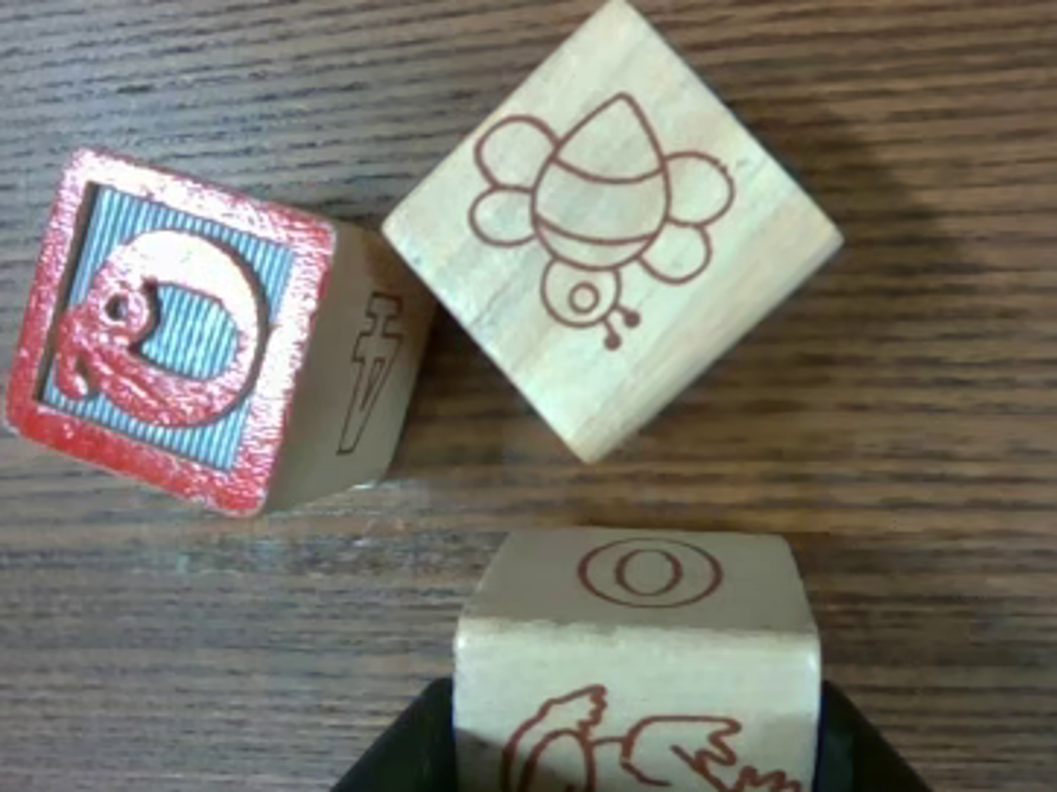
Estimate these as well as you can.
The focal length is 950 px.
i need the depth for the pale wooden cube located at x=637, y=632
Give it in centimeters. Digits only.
8.1

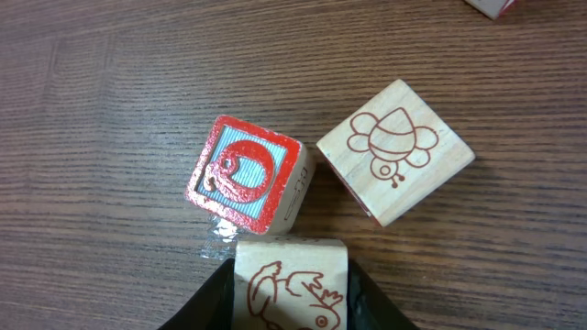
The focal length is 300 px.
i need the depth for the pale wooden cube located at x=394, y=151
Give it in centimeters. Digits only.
8.0

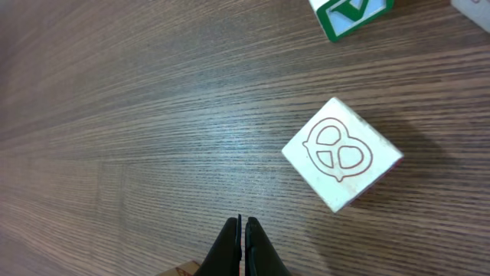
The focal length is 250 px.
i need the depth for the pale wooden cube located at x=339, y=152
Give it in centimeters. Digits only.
8.7

